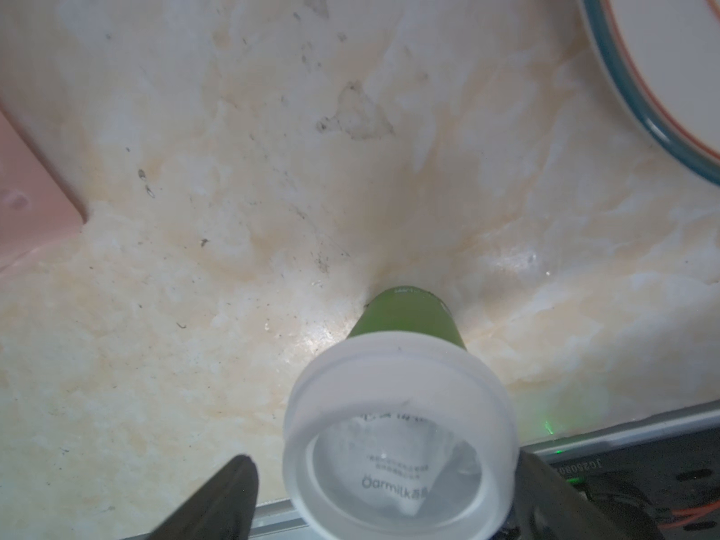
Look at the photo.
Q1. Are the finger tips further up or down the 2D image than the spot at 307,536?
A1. up

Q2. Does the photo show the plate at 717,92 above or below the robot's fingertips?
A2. above

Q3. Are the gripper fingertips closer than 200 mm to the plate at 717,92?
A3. yes

